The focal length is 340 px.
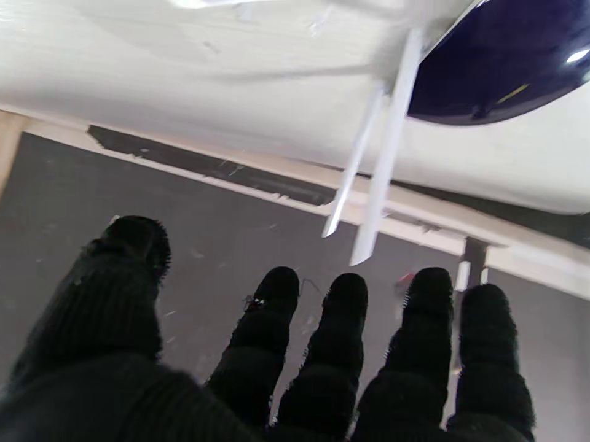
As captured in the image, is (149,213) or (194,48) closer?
(194,48)

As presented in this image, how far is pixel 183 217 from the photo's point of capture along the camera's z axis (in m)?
0.72

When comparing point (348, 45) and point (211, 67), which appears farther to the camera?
point (211, 67)

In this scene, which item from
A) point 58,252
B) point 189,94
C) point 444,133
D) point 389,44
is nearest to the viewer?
point 389,44

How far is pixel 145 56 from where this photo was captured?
0.42 m

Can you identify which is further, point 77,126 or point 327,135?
point 77,126

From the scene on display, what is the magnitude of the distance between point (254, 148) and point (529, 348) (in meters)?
0.66

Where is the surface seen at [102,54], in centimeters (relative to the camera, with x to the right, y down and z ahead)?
(-25.6, -22.1, 44.1)

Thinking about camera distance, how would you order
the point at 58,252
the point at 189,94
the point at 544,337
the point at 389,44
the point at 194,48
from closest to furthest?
the point at 389,44, the point at 194,48, the point at 189,94, the point at 544,337, the point at 58,252

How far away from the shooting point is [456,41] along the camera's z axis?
26.3cm

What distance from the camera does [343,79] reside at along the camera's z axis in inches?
14.91

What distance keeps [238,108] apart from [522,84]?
14.08 inches

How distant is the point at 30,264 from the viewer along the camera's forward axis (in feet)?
2.43

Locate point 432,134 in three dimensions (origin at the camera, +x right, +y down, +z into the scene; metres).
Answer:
(0.185, -0.116, 0.455)

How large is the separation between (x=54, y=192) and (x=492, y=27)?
884 millimetres

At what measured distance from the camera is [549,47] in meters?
0.25

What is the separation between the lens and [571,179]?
0.49 m

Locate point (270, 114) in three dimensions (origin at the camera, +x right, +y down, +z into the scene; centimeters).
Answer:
(-3.8, -16.0, 50.6)

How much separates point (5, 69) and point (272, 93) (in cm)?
48.2

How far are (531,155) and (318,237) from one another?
0.38 m

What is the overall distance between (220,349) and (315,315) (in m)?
0.20

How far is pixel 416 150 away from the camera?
0.51 meters

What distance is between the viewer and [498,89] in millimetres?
303
